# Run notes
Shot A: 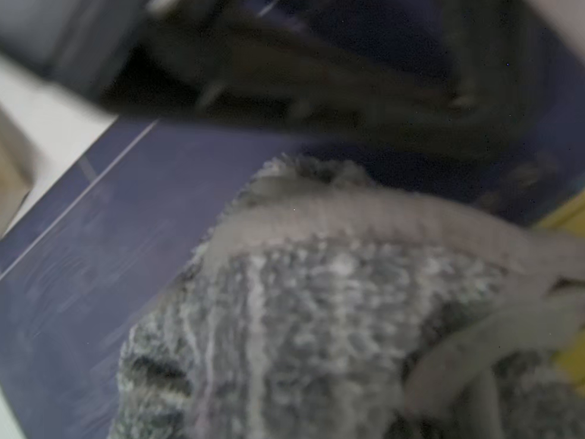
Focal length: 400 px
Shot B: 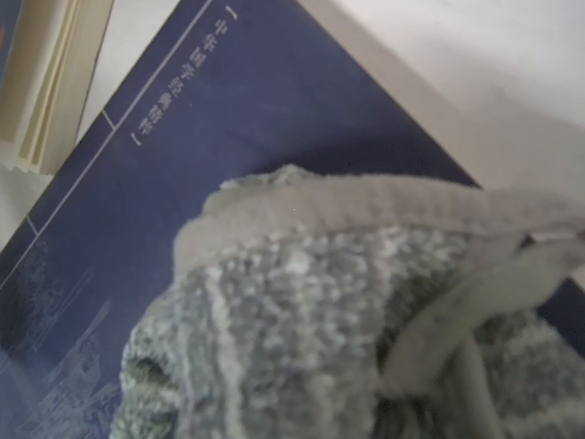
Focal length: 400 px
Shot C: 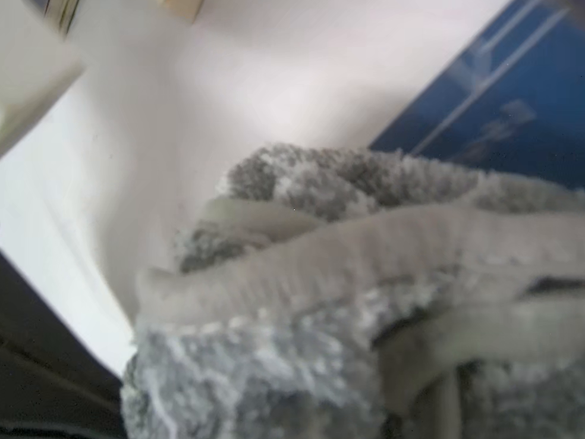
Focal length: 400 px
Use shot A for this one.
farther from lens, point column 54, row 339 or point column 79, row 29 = point column 54, row 339
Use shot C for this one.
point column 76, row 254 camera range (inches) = 7.4
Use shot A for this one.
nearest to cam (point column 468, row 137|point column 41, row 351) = point column 468, row 137
